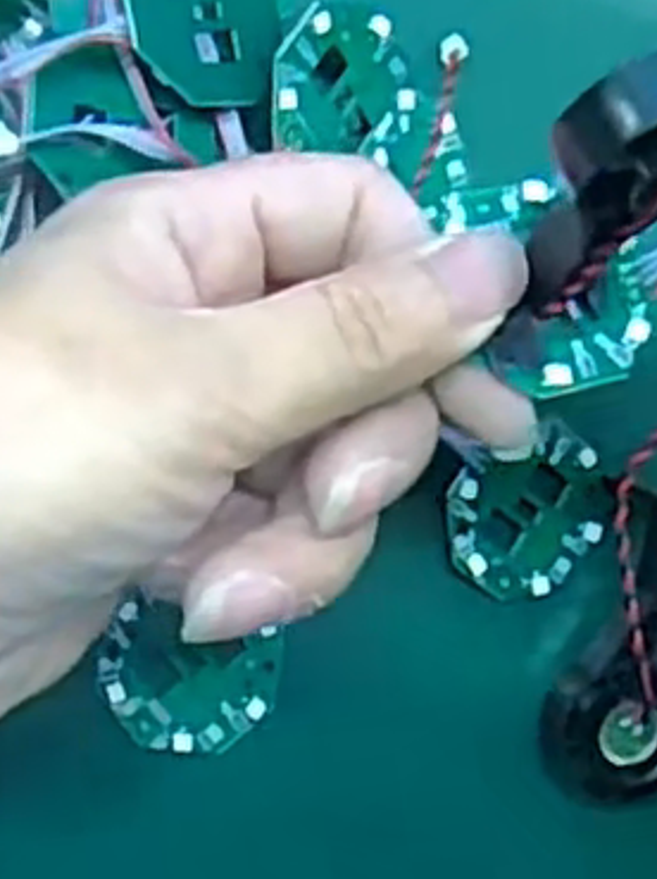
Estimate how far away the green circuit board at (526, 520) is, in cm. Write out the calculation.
Edges: (542, 421), (541, 598)
Physical size: about 3.5 cm
Size in the image = sqrt((542 - 541)^2 + (598 - 421)^2) = 177 px
Focal length: about 1480 px
Depth = focal length * physical size / size in the image = 1480 * 3.5 / 177 = 29.3 cm
